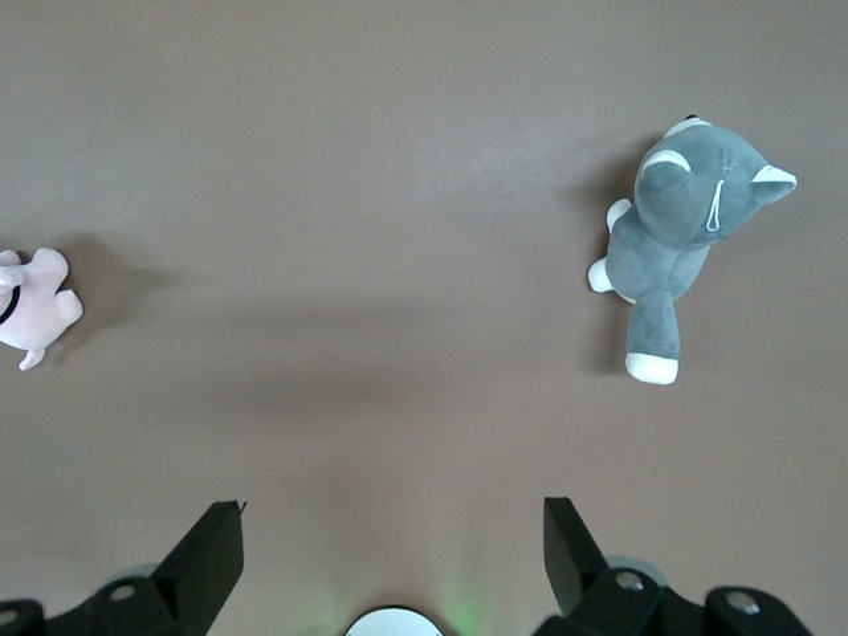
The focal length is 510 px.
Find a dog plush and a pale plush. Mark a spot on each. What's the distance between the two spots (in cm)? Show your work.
Dog plush: pixel (683, 232), depth ≈ 49.2 cm
Pale plush: pixel (33, 309), depth ≈ 57.9 cm
Gap across the image ≈ 69.9 cm
Depth gap = 57.9 − 49.2 = 8.7 cm
Distance = √(gap across the image² + depth gap²) = √(69.9² + 8.7²) = 70.4 cm
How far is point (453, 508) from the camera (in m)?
0.688
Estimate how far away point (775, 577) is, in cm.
70.0
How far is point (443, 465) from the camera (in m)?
0.676
